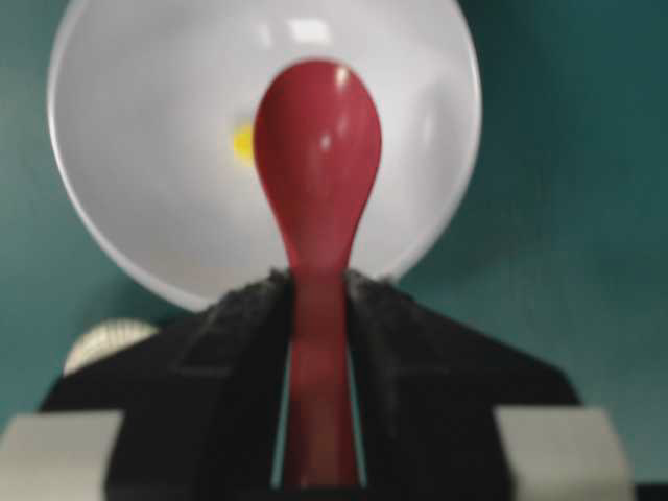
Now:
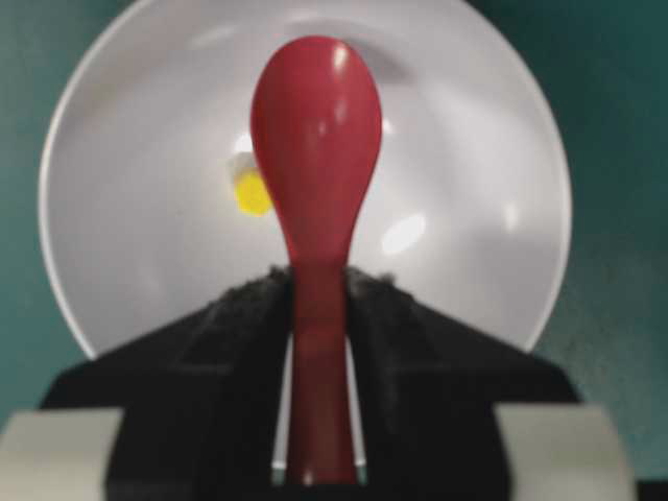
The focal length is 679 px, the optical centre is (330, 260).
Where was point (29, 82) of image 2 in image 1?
[44, 20]
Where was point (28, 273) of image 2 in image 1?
[35, 189]
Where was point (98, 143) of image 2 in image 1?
[97, 46]
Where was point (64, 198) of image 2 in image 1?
[66, 86]
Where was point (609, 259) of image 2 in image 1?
[542, 174]
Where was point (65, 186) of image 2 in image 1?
[67, 76]
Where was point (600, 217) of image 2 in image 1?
[533, 137]
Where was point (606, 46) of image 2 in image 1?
out of view
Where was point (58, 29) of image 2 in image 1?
out of view
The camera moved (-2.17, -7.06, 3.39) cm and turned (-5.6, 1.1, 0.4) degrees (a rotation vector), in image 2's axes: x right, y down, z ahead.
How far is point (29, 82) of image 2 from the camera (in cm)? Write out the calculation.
Match in image 1: (44, 20)
Lens distortion: small
Without the rotation = (44, 20) rotated by (5.6, -1.1, -0.4) degrees = (14, -58)
Parallax in y = -58 - 82 = -140 px
Pixels from centre = -58 - 260 = -318 px
Depth = (focal length * move down - pixels from centre * move ahead) / parallax = (679 * (-7.06) - (-318) * 3.39) / (-140) = (-4793.74 - (-1078.02)) / (-140) = -3715.72 / (-140) = 26.5 cm
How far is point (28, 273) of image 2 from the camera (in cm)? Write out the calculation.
Match in image 1: (35, 189)
Lens distortion: small
Without the rotation = (35, 189) rotated by (5.6, -1.1, -0.4) degrees = (14, 122)
Parallax in y = 122 - 273 = -151 px
Pixels from centre = 122 - 260 = -138 px
Depth = (focal length * move down - pixels from centre * move ahead) / parallax = (679 * (-7.06) - (-138) * 3.39) / (-151) = (-4793.74 - (-467.82)) / (-151) = -4325.92 / (-151) = 28.6 cm
